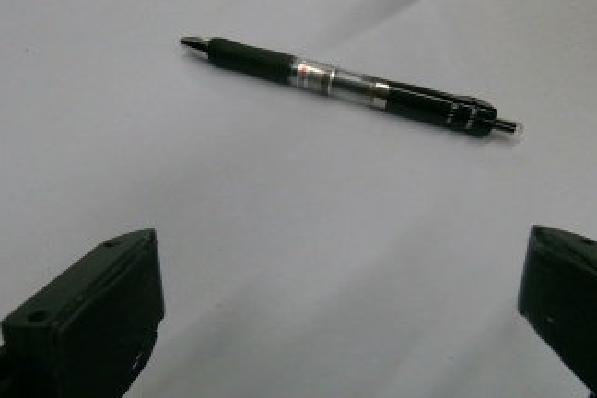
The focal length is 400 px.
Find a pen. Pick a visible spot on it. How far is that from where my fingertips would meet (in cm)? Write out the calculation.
Where the fingertips would meet: pixel (333, 247), depth ~ 11.4 cm
Pen: pixel (457, 113), depth ~ 15.8 cm
Forward = object depth - fingertip depth = 15.8 - 11.4 = 4.4 cm
Right of the fingertips ~ 5.3 cm
Down from the fingertips ~ -5.0 cm
Distance = sqrt(forward**2 + right**2 + down**2) = sqrt(4.4**2 + 5.3**2 + (-5.0)**2) = 8.5 cm
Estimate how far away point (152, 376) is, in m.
0.117
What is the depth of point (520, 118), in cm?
16.8
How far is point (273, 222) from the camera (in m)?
0.143
